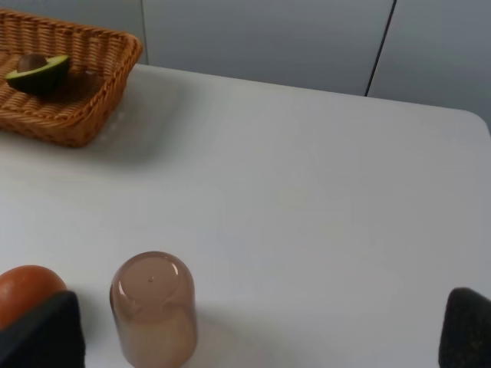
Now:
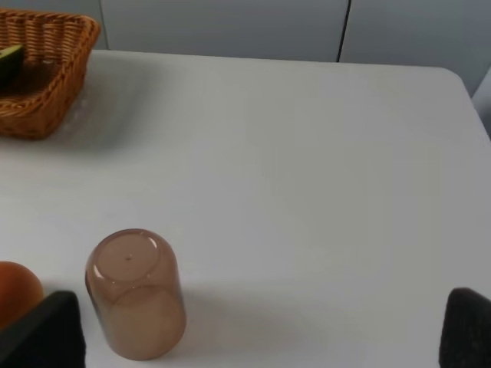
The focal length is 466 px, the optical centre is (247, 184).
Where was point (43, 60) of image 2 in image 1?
[86, 71]
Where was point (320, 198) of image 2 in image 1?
[335, 231]
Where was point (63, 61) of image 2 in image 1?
[104, 74]
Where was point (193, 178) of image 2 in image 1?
[216, 199]
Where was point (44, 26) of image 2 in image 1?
[89, 39]
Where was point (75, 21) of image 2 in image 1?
[119, 37]
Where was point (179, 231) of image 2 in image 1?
[198, 250]
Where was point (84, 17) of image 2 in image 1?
[127, 35]
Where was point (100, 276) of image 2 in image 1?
[123, 294]
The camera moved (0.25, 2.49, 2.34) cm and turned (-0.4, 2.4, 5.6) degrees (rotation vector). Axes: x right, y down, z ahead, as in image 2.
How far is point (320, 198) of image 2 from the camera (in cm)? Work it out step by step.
Match in image 1: (335, 231)
Lens distortion: small
Corrected for the turn = (335, 231) rotated by (0.4, -2.4, -5.6) degrees = (319, 220)
Disparity in y = 220 - 198 = 22 px
Pixels from centre = 220 - 184 = 36 px
Depth = (focal length * move down - pixels from centre * move ahead) / disparity = (466 * 2.49 - 36 * 2.34) / 22 = (1160.34 - 84.24) / 22 = 1076.1 / 22 = 48.9 cm
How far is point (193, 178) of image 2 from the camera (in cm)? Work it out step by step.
Match in image 1: (216, 199)
Lens distortion: small
Corrected for the turn = (216, 199) rotated by (0.4, -2.4, -5.6) degrees = (198, 200)
Disparity in y = 200 - 178 = 22 px
Pixels from centre = 200 - 184 = 16 px
Depth = (focal length * move down - pixels from centre * move ahead) / disparity = (466 * 2.49 - 16 * 2.34) / 22 = (1160.34 - 37.44) / 22 = 1122.9 / 22 = 51.0 cm
